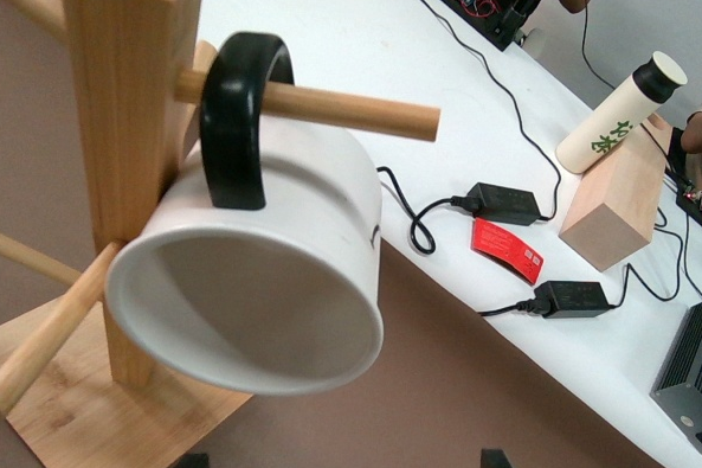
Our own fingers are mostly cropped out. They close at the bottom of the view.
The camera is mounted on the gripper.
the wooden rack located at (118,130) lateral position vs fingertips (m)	left by 0.07
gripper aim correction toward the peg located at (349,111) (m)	right by 0.00 and up by 0.12
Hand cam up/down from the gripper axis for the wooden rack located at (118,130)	up
